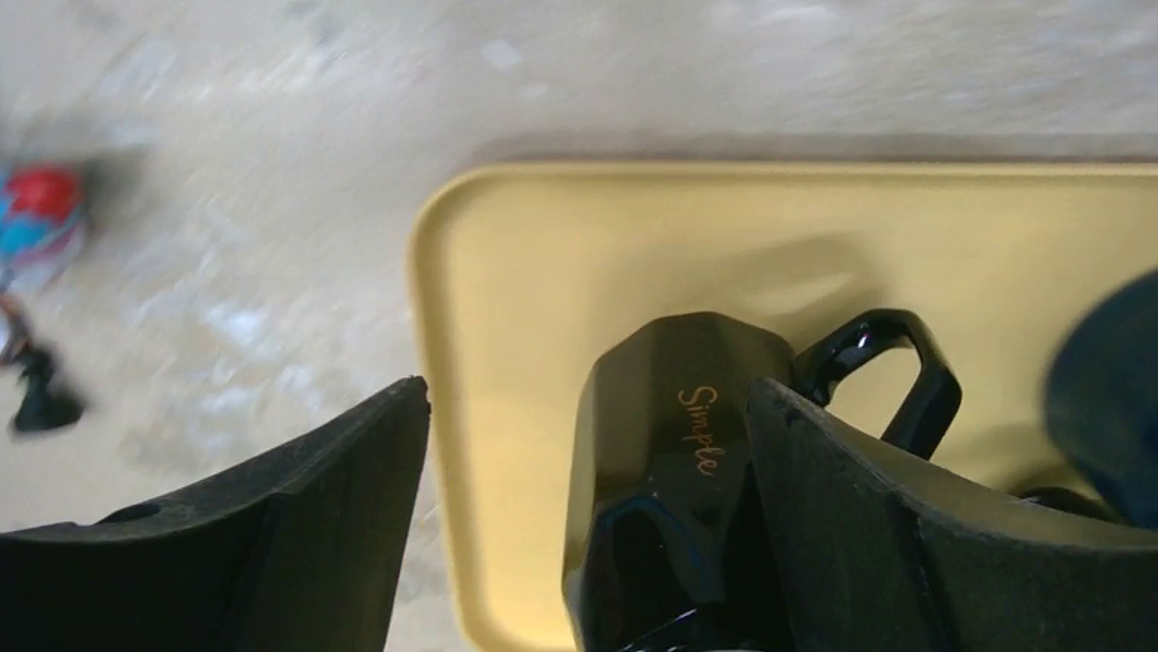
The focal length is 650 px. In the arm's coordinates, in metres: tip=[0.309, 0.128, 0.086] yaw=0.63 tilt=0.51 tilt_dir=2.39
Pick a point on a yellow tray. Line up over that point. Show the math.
Yellow tray: at (568, 251)
Going straight down, the gripper lands at: (609, 322)
Offset right in the image ≈ -0.014 m
Offset up in the image ≈ 0.025 m
Image right, in the arm's axes = (cos(yaw), sin(yaw)) = (cos(0.63), sin(0.63)) = (0.808, 0.589)
Image up, in the arm's axes = (-sin(yaw), cos(yaw)) = (-0.589, 0.808)
Move = offset right × image right + offset up × image up = -0.014 × (0.808, 0.589) + 0.025 × (-0.589, 0.808) = (-0.026, 0.012) m
Target = tip + move = (0.309, 0.128) + (-0.026, 0.012) = (0.283, 0.140) m
Distance to move = √((-0.026)² + 0.012²) = 0.029 m
Already lined up (within 0.02 m)? 0.029 ≥ 0.02, so no
